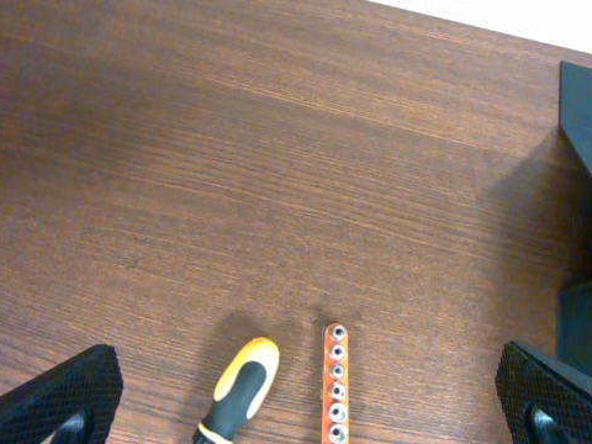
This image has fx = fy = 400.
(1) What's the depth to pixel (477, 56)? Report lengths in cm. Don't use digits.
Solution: forty centimetres
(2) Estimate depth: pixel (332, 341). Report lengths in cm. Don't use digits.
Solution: twenty-seven centimetres
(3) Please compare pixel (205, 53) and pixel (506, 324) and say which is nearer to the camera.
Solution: pixel (506, 324)
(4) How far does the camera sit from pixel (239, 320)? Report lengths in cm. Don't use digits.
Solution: twenty-nine centimetres
